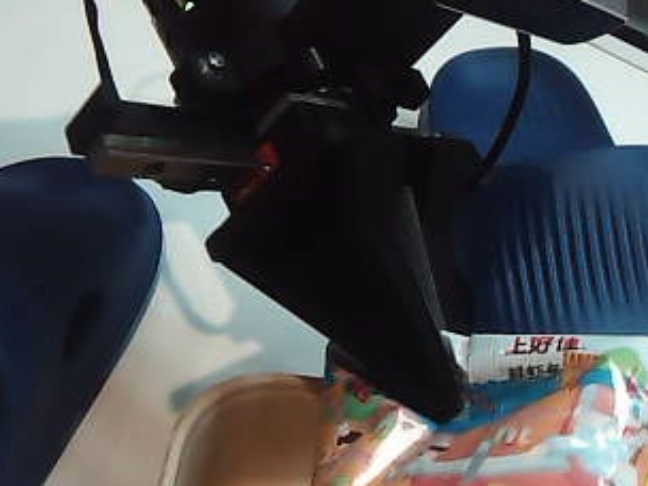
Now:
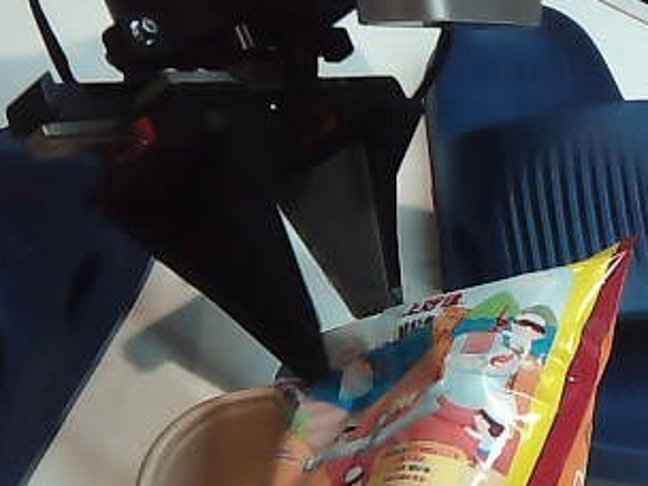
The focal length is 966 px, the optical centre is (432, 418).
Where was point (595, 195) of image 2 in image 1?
[586, 237]
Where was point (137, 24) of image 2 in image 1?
moved
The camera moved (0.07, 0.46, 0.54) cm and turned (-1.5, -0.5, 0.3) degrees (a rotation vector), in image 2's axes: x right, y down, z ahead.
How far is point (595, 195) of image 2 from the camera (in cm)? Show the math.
Same point in image 1: (586, 237)
Lens distortion: small
Without the rotation = (586, 237) rotated by (1.5, 0.5, -0.3) degrees = (594, 210)
Disparity in y = 210 − 195 = 15 px
Pixels from centre = 210 − 418 = -208 px
Depth = (focal length × move down − pixels from centre × move ahead) ÷ disparity = (966 × 0.46 − (-208) × 0.54) ÷ 15 = (444.36 − (-112.32)) ÷ 15 = 556.68 ÷ 15 = 37.1 cm
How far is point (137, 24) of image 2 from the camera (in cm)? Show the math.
Same point in image 1: it moved, so can't triangulate
Depth by eye ≈ 27.7 cm
